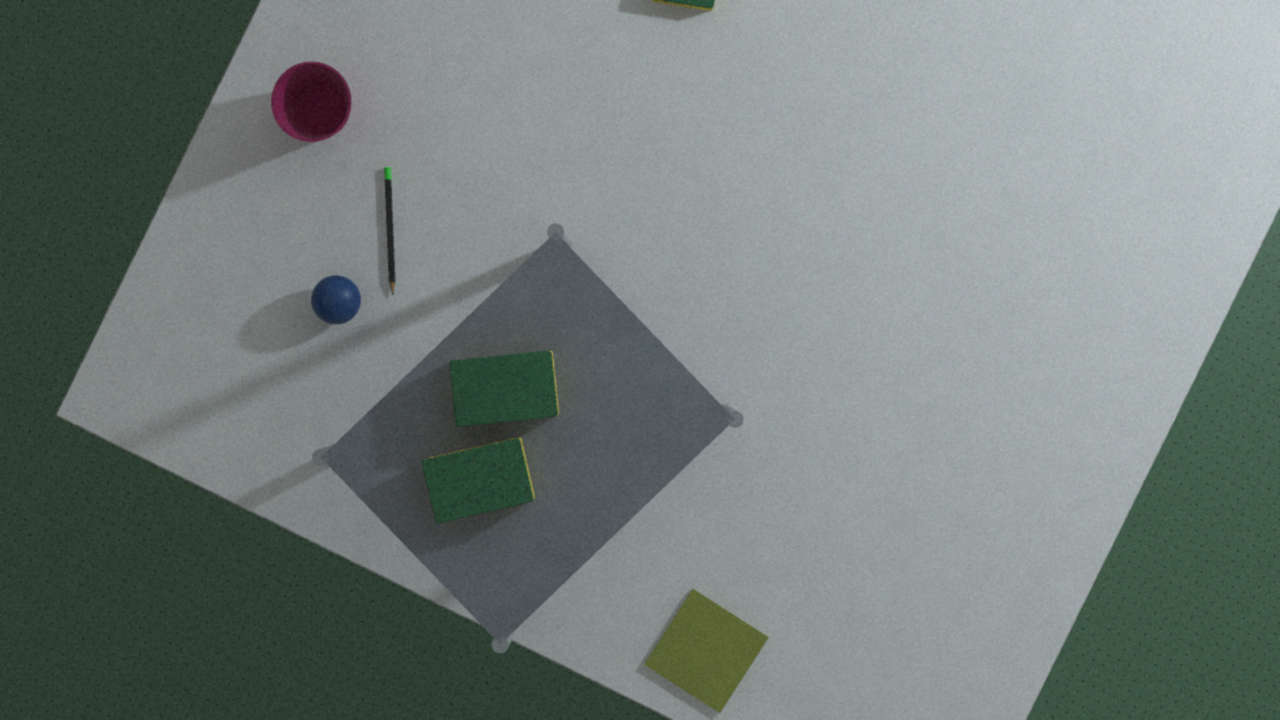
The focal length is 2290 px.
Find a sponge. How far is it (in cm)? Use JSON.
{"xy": [478, 480], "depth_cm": 232.6}
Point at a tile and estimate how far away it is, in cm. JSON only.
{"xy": [706, 650], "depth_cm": 264.2}
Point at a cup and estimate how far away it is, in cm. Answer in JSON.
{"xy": [311, 101], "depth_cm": 264.1}
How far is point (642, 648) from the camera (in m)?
2.649
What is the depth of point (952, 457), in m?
2.647
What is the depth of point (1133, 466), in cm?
264.8
